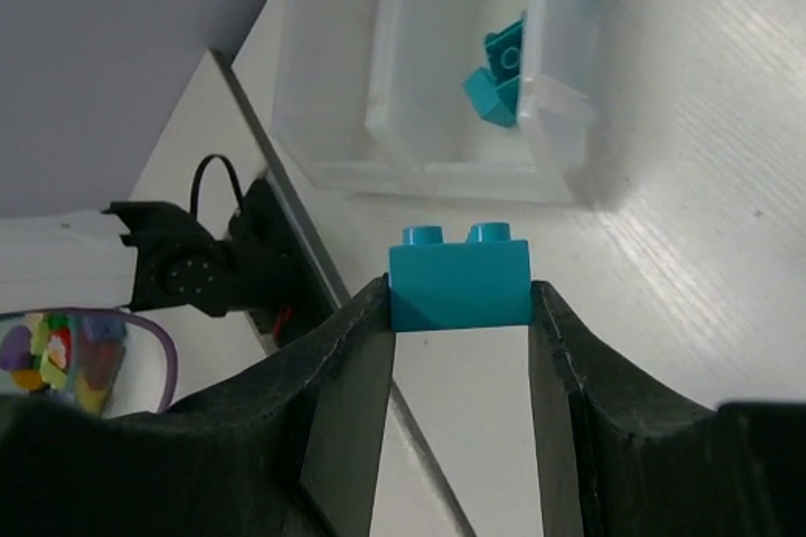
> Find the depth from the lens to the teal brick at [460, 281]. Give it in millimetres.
134 millimetres or so.
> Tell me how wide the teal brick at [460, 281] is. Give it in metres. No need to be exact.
Probably around 0.02 metres.
